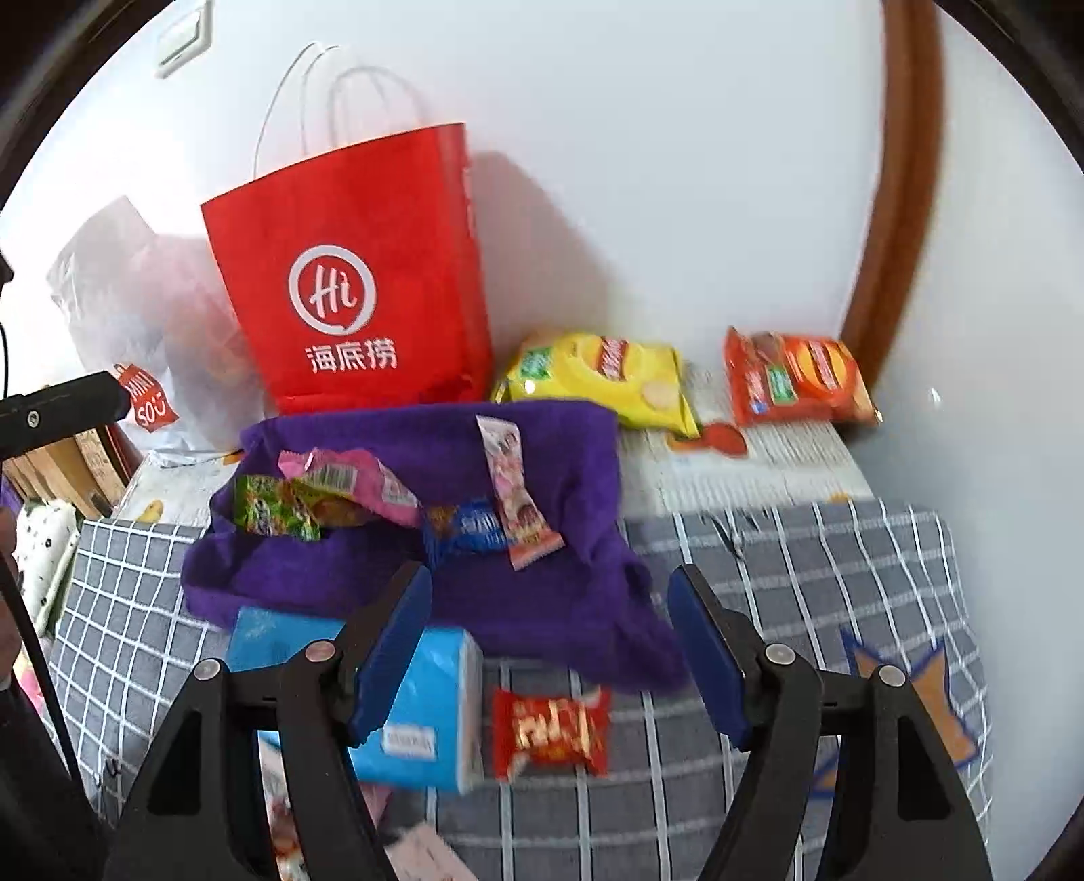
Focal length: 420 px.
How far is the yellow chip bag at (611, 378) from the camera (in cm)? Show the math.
Physical size ≈ 16.8 cm
Edges: (513, 359), (686, 394)
Size in pixels = √((686 − 513)² + (394 − 359)²) = 177 px
Distance = focal length × physical size ÷ size in pixels = 420 × 16.8 ÷ 177 = 39.9 cm
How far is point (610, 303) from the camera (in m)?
0.426
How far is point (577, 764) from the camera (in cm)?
19.0
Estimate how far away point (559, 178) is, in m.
0.333
